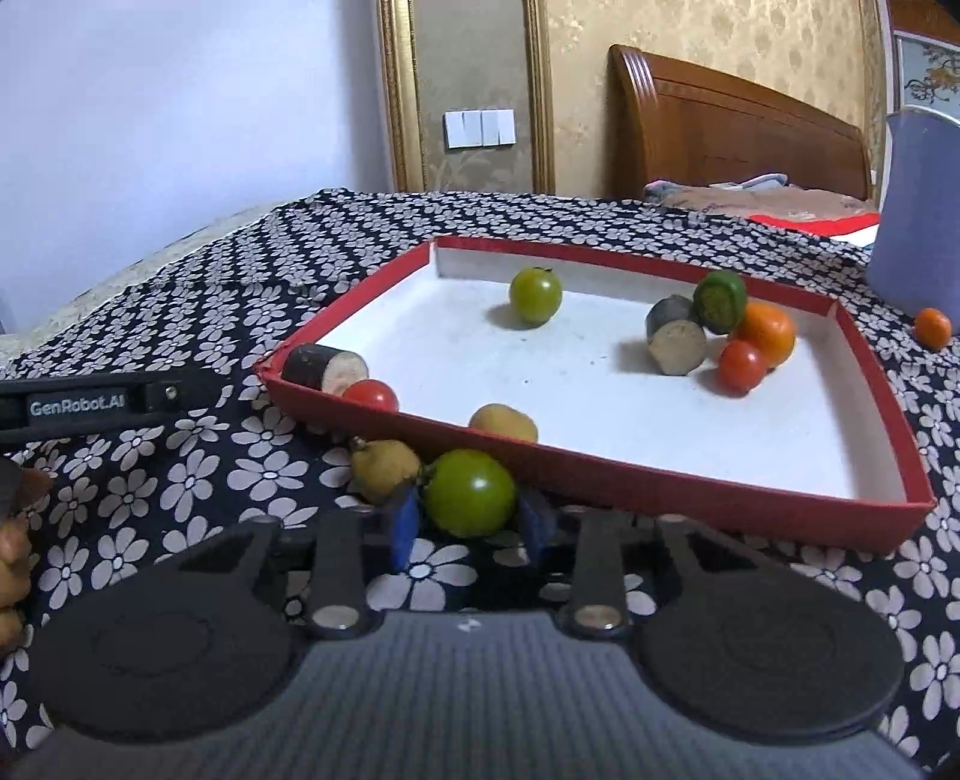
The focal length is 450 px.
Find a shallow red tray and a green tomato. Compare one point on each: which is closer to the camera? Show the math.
Shallow red tray: at (660, 480), depth ≈ 13.9 cm
Green tomato: at (536, 296), depth ≈ 27.2 cm
Depths: 13.9 < 27.2
Closer to the camera: shallow red tray
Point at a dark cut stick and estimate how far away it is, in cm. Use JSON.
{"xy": [675, 336], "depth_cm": 21.7}
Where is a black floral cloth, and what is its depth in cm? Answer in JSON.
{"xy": [198, 462], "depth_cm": 19.0}
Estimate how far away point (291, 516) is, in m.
0.163
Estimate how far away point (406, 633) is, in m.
0.054
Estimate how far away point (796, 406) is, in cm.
19.9
